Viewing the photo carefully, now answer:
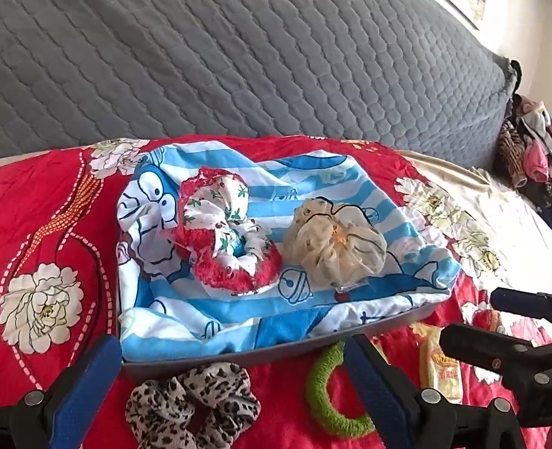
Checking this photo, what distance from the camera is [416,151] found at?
832 millimetres

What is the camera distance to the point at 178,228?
214mm

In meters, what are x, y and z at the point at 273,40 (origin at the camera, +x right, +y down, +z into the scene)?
(0.008, -0.378, 0.498)

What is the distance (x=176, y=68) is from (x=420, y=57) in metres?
0.673

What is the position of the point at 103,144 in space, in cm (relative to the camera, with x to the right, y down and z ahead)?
(-28.0, -14.3, 40.1)

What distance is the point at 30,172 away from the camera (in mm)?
287

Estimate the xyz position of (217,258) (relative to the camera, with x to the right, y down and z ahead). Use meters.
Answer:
(-0.042, 0.024, 0.203)

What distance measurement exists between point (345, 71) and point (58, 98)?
0.611 metres

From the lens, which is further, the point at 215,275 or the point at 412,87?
the point at 412,87

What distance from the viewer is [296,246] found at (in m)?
0.246

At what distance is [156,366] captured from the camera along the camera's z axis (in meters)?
0.152

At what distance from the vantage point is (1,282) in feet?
0.535

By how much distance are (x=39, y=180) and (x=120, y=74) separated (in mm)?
253

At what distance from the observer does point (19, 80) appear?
0.306m

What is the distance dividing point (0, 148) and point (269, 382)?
1.986 feet

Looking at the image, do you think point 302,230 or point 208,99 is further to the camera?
point 208,99

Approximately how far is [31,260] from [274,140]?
420mm

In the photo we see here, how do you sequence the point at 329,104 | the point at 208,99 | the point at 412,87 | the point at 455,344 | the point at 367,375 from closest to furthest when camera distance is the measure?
1. the point at 367,375
2. the point at 455,344
3. the point at 208,99
4. the point at 329,104
5. the point at 412,87

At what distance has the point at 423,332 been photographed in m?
0.250

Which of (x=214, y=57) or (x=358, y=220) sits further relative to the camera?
(x=214, y=57)

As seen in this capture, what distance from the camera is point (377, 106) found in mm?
686

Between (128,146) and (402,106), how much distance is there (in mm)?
710

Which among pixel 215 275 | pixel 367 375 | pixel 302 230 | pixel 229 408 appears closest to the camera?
pixel 367 375
